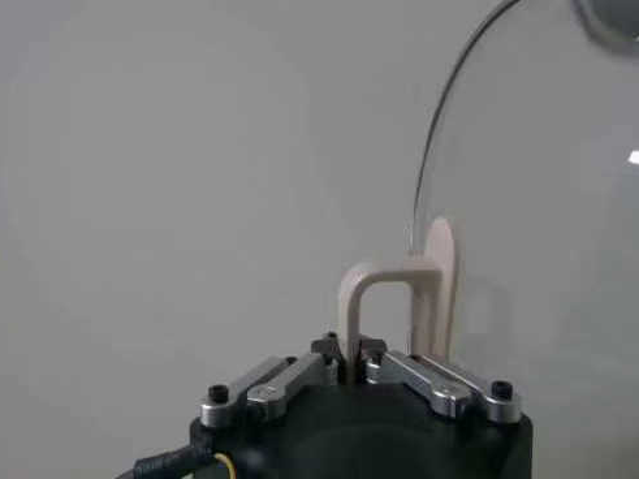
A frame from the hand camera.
Is the point at (54, 350) more than 200 cm from where the picture was taken?
A. No
B. Yes

A. No

The point at (236, 205) and the point at (17, 432): which of them is farther from the lens?
A. the point at (17, 432)
B. the point at (236, 205)

A. the point at (17, 432)

Give me the direct distance from the point at (54, 350) to the point at (72, 150).
A. 65.8 cm
B. 31.6 cm

B. 31.6 cm

Is the camera more than 40 cm away from the point at (67, 94)?
A. Yes
B. No

A. Yes

Please tell me the depth of the point at (72, 150) as seen from the camera.
A. 117.5 cm
B. 31.2 cm
C. 60.6 cm

C. 60.6 cm

Please verify whether the lens is less than 30 cm from the point at (67, 178).
A. No
B. Yes

A. No

